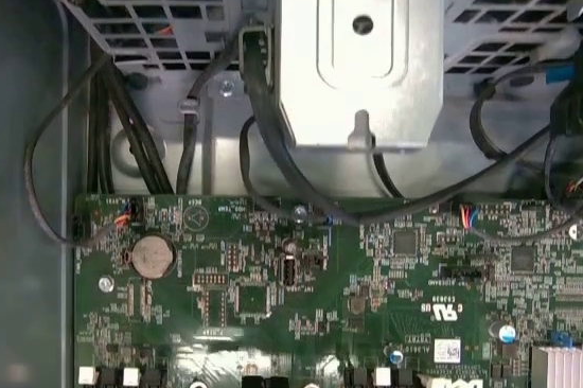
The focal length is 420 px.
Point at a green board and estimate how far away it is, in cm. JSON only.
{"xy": [251, 293], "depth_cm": 20.6}
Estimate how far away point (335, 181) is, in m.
0.218
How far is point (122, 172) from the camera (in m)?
0.222
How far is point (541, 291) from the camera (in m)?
0.204
